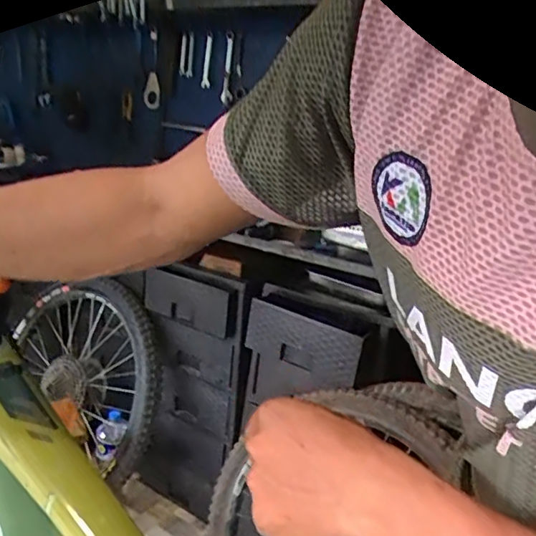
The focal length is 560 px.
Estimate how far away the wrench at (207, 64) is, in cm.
181.1
